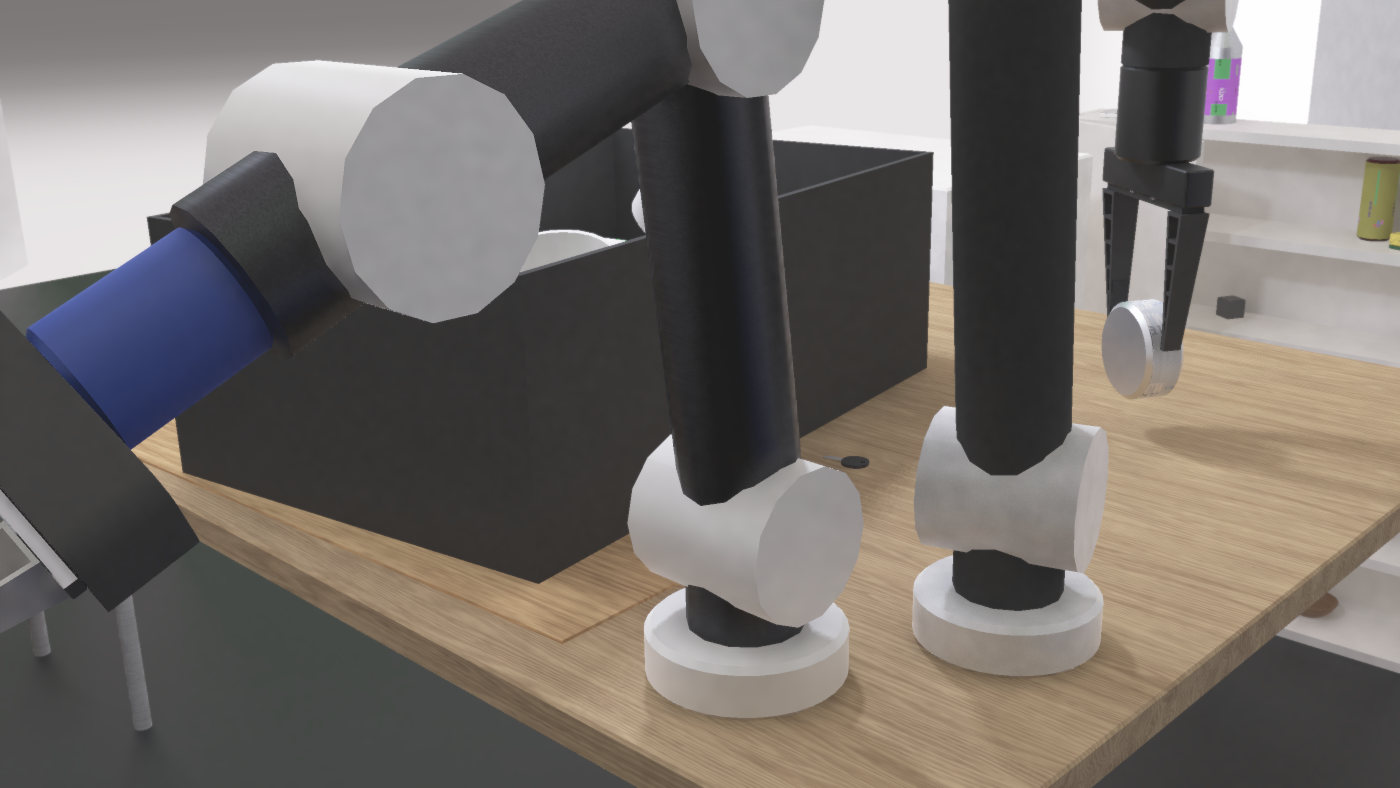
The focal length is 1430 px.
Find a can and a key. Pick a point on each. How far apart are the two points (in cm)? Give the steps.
Can: at (1139, 351), depth ≈ 121.0 cm
Key: at (850, 461), depth ≈ 120.7 cm
Difference across the image ≈ 26.3 cm
Depth difference = 121.0 − 120.7 = 0.3 cm
Distance = √(difference across the image² + depth difference²) = √(26.3² + 0.3²) = 26.3 cm
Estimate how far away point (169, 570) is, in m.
2.914
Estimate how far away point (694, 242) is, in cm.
74.1
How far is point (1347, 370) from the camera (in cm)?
143.1
